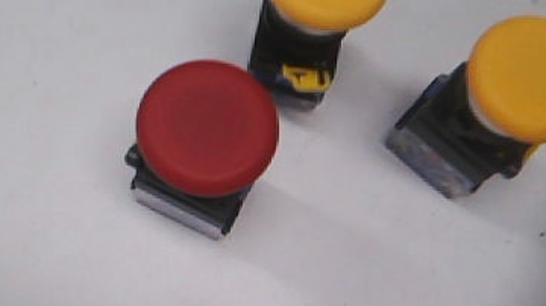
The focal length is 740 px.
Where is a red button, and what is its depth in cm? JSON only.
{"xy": [208, 117], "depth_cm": 19.6}
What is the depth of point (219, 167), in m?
0.193
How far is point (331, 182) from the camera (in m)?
0.275
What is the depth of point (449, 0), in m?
0.296
